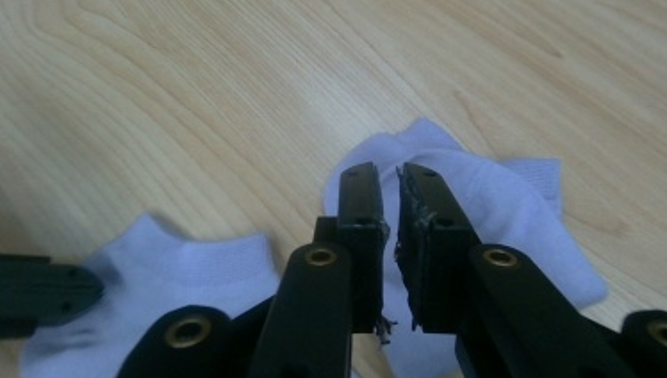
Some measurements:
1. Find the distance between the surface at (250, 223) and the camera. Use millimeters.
173 millimeters
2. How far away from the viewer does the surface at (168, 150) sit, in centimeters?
18.8 centimeters
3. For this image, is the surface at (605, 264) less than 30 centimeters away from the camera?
yes
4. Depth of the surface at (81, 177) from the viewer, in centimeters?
18.5 centimeters
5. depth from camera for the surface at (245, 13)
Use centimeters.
21.5 centimeters
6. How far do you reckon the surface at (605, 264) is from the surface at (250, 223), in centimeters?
15.4 centimeters
